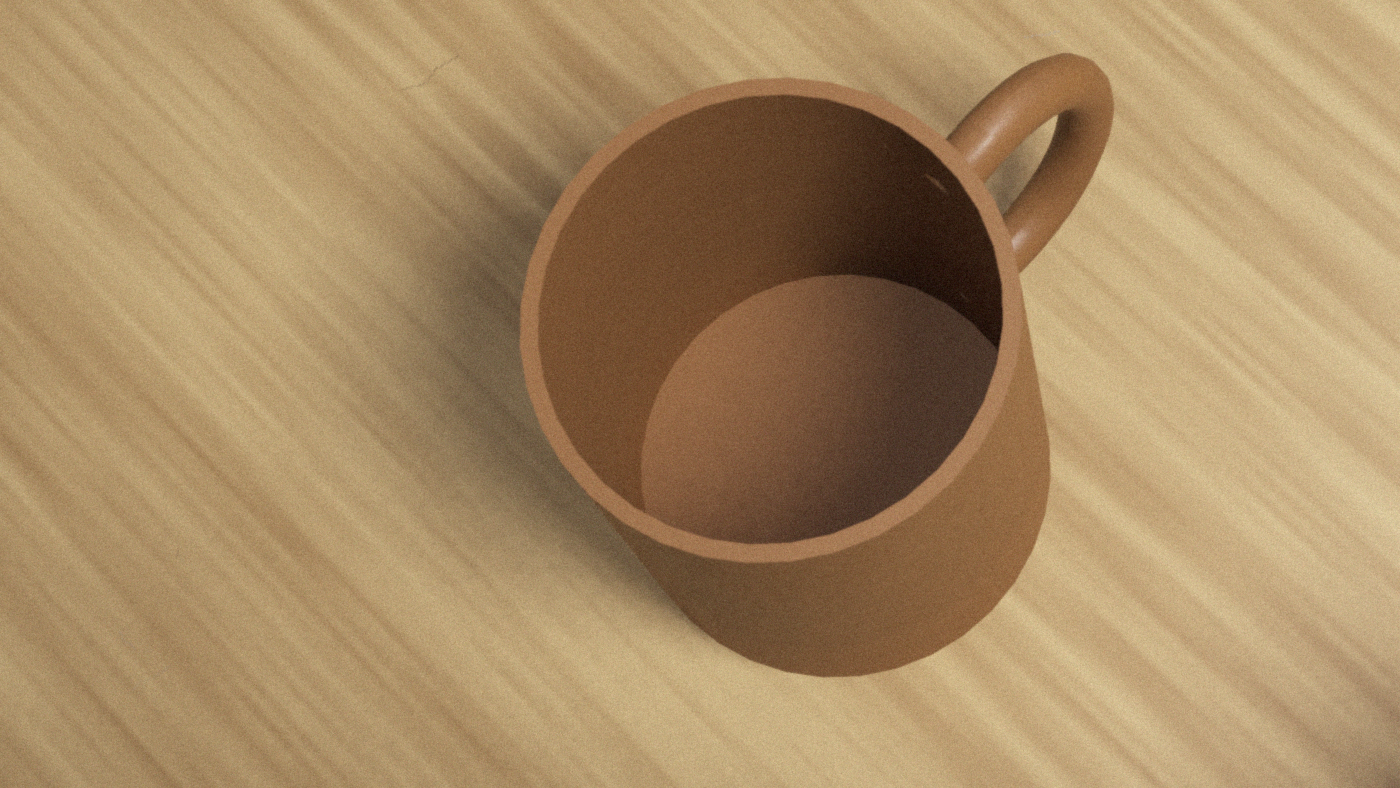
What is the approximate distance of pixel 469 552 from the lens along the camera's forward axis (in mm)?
605

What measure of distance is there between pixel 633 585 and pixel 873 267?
0.08 m

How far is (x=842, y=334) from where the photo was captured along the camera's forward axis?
601 mm

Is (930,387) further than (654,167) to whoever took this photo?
Yes

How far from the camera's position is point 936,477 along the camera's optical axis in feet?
1.60

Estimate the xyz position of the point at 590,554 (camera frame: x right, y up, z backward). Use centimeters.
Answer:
(-2.1, -3.1, -60.1)

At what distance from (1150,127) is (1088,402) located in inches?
2.26

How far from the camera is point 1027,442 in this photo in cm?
53.3

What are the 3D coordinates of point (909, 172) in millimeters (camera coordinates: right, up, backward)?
(36, 38, -527)

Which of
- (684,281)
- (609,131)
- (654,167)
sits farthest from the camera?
(609,131)

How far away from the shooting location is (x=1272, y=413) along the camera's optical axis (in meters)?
0.59

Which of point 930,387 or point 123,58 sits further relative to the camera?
point 123,58

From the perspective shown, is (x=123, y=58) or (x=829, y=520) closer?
(x=829, y=520)

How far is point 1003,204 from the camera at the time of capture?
1.992 ft

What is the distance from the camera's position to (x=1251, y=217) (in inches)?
23.57

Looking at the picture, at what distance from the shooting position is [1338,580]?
22.73 inches

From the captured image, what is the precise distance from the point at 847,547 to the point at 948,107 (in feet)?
0.50

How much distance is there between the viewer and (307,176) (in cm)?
63.2

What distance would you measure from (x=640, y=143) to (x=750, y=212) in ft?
0.18

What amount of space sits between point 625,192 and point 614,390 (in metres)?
0.06

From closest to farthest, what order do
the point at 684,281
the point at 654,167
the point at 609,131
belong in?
the point at 654,167 < the point at 684,281 < the point at 609,131

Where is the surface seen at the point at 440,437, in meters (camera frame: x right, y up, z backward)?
(-0.052, -0.009, -0.612)

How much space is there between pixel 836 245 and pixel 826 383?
0.03 metres
